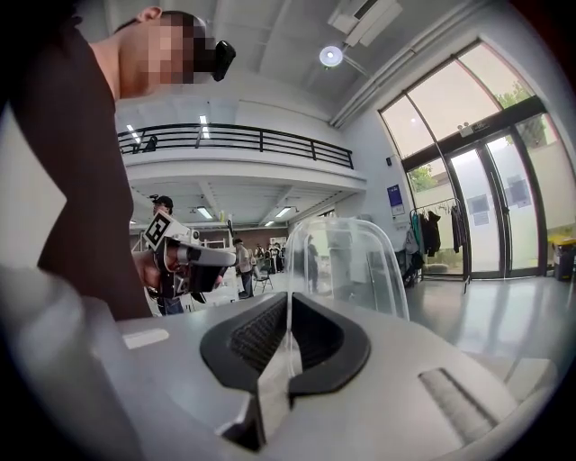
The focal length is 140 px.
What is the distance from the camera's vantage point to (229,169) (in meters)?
2.06

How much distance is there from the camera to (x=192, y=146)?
6.676 feet

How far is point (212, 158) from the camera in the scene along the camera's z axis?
74.61 inches

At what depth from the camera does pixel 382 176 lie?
2766 mm

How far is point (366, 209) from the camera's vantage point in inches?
128.36

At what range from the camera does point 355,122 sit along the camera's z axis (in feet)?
10.50

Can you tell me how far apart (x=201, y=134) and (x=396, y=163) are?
13.550ft

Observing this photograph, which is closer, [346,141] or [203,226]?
[203,226]

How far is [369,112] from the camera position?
2.73 metres

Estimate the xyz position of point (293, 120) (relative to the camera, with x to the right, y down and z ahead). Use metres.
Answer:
(0.065, -2.857, 3.097)

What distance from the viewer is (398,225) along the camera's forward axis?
2.48 m

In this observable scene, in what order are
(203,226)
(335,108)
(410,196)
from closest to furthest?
(203,226), (410,196), (335,108)

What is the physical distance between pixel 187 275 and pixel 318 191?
13.065 feet

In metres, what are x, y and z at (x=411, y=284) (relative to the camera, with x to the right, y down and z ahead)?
(2.276, 1.108, 1.944)

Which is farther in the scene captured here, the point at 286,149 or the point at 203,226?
the point at 286,149

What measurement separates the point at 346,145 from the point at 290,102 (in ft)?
6.82

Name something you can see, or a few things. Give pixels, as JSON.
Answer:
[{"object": "clear plastic lid", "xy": [347, 267]}]

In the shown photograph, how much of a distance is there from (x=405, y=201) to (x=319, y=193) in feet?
7.71
